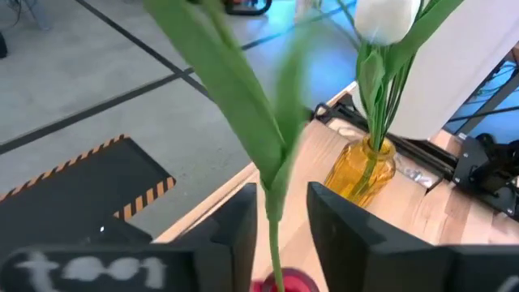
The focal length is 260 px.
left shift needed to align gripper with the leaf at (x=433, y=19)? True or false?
False
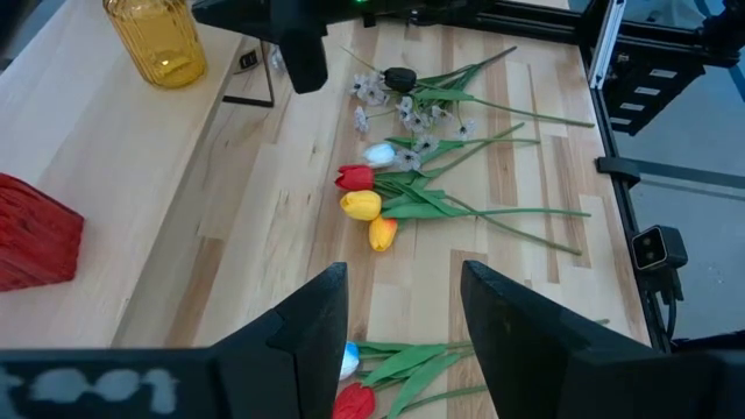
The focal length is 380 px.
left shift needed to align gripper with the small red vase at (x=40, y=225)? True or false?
True
